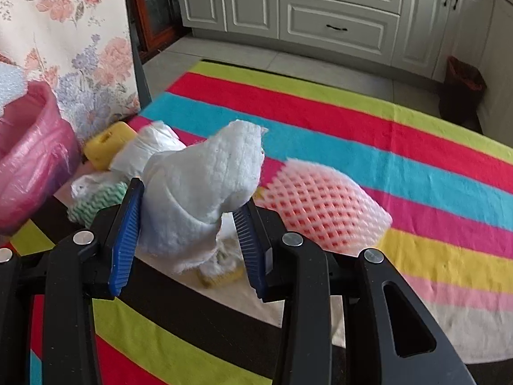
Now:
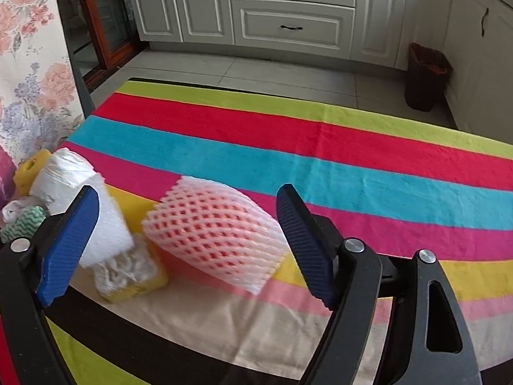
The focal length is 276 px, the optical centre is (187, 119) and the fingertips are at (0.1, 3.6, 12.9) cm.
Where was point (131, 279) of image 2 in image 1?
[241, 261]
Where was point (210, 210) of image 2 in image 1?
[327, 190]
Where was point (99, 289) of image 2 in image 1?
[204, 273]
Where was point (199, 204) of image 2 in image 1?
[315, 185]
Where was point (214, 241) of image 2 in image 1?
[332, 221]
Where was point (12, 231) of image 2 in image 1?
[88, 209]
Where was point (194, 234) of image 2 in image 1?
[314, 214]
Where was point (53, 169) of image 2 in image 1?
[147, 142]
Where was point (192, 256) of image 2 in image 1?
[311, 235]
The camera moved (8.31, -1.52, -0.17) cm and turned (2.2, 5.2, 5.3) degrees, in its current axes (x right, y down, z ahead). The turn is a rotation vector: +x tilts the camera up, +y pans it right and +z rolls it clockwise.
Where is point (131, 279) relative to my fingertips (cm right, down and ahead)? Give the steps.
Match in image 1: (241, 261)
Lens distortion: too large to triangulate
Estimated depth: about 19.9 cm
Right of the camera: about -4.6 cm
Down from the camera: about 13.3 cm
Offset = (right, down, depth) - fingertips = (-4.6, 13.3, 19.9) - (0.1, 3.6, 12.9) = (-4.7, 9.7, 7.0) cm
Would closing now pinch that exact spot? no
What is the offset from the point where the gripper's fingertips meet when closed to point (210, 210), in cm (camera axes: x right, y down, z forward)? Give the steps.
Match in image 1: (327, 190)
Lens distortion: too large to triangulate
Estimated depth: about 20.9 cm
Right of the camera: about 1.9 cm
Down from the camera: about 7.1 cm
Offset = (right, down, depth) - fingertips = (1.9, 7.1, 20.9) - (0.1, 3.6, 12.9) = (1.8, 3.5, 8.0) cm
Would closing now pinch that exact spot? no
